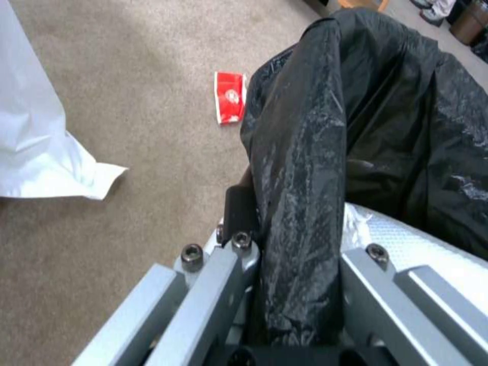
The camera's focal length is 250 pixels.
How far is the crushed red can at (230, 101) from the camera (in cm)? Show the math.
True size ≈ 14.7 cm
Edges: (230, 72), (230, 123)
Size in pixels = 123 - 72 = 51 px
Depth = focal length · true size / size in pixels = 250 · 14.7 / 51 = 72.1 cm
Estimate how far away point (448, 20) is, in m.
2.568
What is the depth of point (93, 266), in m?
0.435
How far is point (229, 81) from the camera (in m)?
0.759
